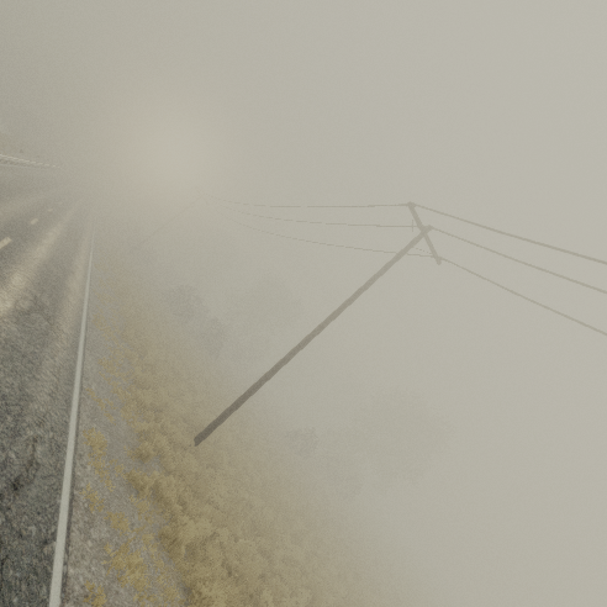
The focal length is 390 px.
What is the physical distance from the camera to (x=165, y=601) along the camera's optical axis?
22.7 ft

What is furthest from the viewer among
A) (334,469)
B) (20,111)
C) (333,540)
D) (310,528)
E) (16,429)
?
(20,111)

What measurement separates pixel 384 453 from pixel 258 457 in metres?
27.0

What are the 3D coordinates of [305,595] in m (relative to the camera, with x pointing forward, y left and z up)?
(11.85, -0.03, -8.83)

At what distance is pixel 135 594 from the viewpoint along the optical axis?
21.3 feet

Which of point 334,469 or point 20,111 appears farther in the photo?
point 20,111

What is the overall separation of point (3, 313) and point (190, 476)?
6714 millimetres

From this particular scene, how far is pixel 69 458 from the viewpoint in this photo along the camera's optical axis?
751cm

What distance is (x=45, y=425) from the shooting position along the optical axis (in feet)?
24.8

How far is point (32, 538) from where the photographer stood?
5364 millimetres

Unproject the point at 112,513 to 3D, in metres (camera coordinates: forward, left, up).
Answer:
(7.49, 3.72, -4.10)

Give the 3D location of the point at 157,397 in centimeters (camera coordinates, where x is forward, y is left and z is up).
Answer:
(1421, 538, -347)

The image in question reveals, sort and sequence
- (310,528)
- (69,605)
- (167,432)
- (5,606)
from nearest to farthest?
1. (5,606)
2. (69,605)
3. (167,432)
4. (310,528)

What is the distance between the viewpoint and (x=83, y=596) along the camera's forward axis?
558 cm

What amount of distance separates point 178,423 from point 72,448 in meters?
7.64

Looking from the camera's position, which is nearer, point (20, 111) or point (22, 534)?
point (22, 534)

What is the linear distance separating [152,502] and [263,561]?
453 cm

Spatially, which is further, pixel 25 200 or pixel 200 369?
pixel 200 369

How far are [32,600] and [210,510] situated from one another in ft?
19.4

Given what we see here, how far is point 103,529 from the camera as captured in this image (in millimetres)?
7022

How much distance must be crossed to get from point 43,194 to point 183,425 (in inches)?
932
